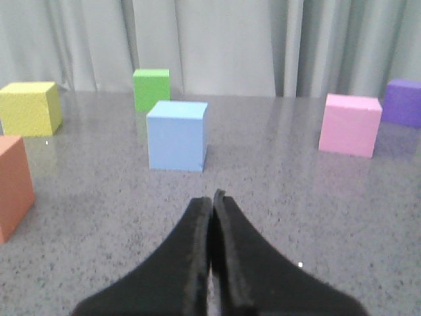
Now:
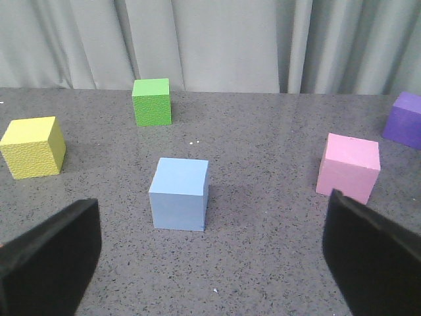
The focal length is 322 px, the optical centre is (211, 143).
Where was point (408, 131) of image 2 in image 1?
[405, 109]
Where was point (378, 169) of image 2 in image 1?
[380, 111]
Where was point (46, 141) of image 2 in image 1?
[44, 93]
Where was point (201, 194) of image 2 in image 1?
[200, 119]
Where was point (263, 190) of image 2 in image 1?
[264, 148]
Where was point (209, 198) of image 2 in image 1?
[208, 152]
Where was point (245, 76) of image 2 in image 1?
[242, 78]
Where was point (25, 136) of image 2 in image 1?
[23, 90]
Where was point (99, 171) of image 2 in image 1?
[94, 135]
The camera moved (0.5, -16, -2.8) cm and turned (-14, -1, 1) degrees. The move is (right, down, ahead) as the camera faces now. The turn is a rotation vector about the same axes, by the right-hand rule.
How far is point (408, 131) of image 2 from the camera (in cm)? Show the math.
Same point in image 1: (405, 109)
Lens distortion: small
Corrected for the turn = (405, 109) rotated by (14, 1, -1) degrees = (423, 21)
Disparity in y = 21 - 131 = -110 px
Pixels from centre = 21 - 143 = -122 px
Depth = (focal length * move down - pixels from centre * move ahead) / disparity = (322 * (-16) - (-122) * (-2.8)) / (-110) = (-5152 - 341.6) / (-110) = -5493.6 / (-110) = 49.9 cm
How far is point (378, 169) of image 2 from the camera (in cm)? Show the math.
Same point in image 1: (380, 111)
Lens distortion: small
Corrected for the turn = (380, 111) rotated by (14, 1, -1) degrees = (396, 24)
Disparity in y = 24 - 169 = -145 px
Pixels from centre = 24 - 143 = -119 px
Depth = (focal length * move down - pixels from centre * move ahead) / disparity = (322 * (-16) - (-119) * (-2.8)) / (-145) = (-5152 - 333.2) / (-145) = -5485.2 / (-145) = 37.8 cm
